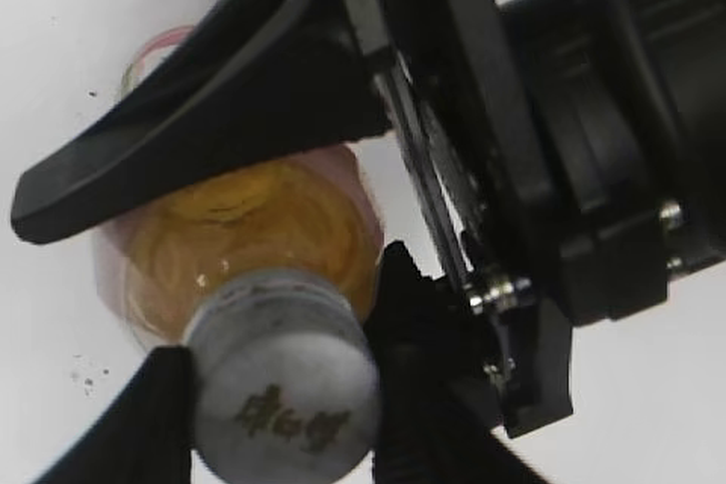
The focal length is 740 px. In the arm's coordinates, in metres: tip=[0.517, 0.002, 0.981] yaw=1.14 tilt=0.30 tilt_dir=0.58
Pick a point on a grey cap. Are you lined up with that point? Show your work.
Grey cap: pixel (283, 403)
Going straight down, the gripper lands at: (286, 409)
Error right in the picture ~ -0.003 m
Error up in the picture ~ 0.010 m
Picture right, in the arm's axes = (cos(yaw), sin(yaw)) = (cos(1.14), sin(1.14)) = (0.418, 0.909)
Picture up, in the arm's axes = (-sin(yaw), cos(yaw)) = (-0.909, 0.418)
Move = error right * picture right + error up * picture up = -0.003 * (0.418, 0.909) + 0.010 * (-0.909, 0.418) = (-0.010, 0.001) m
Goal = tip + move = (0.517, 0.002) + (-0.010, 0.001) = (0.507, 0.003) m
Length of the move = sqrt((-0.010)**2 + 0.001**2) = 0.010 m
Lined up (within 0.02 m)? 0.010 < 0.02, so yes
